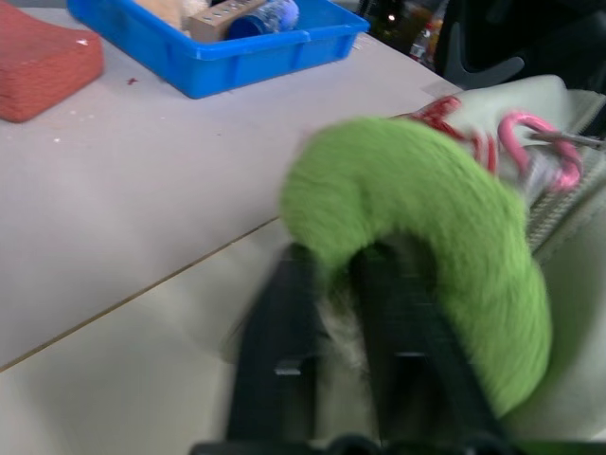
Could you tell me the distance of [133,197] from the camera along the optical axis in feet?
0.88

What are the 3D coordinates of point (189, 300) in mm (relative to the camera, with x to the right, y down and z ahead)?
(-68, 43, 225)

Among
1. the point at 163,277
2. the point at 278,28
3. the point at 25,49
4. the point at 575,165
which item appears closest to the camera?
the point at 575,165

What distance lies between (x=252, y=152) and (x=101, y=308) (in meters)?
0.20

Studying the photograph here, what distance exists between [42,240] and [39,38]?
0.641 feet

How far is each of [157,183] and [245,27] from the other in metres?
0.27

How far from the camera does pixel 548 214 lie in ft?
0.35

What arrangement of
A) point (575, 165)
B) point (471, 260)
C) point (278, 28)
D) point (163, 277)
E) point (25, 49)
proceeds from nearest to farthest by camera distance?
point (471, 260)
point (575, 165)
point (163, 277)
point (25, 49)
point (278, 28)

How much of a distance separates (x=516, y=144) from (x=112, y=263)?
220mm

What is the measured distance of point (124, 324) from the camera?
0.20 metres

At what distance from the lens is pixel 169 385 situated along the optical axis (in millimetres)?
188

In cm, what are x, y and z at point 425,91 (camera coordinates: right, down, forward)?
(20.0, -22.5, 60.7)

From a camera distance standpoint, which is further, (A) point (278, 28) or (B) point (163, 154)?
(A) point (278, 28)

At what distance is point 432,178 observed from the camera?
7.7 centimetres

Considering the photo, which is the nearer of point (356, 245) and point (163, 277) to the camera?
point (356, 245)

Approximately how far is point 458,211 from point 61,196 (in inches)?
10.36

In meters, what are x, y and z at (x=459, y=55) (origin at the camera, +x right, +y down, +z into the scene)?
(0.411, -0.455, 0.969)

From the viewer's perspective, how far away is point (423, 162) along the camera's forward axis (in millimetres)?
78

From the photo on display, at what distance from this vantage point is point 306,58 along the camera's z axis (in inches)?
19.33

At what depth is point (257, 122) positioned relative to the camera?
0.39 metres

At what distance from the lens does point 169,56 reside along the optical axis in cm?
36.0

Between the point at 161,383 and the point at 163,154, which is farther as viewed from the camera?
the point at 163,154

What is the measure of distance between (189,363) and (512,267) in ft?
0.57
